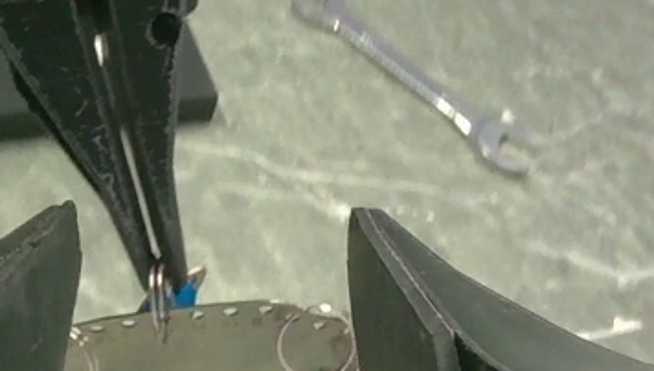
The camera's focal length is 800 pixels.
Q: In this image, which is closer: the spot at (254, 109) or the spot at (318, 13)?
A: the spot at (254, 109)
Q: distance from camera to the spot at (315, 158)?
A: 538 millimeters
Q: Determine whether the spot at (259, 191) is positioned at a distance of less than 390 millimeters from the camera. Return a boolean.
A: false
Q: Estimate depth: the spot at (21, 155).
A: 465 millimeters
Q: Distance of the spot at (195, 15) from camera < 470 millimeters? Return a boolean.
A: false
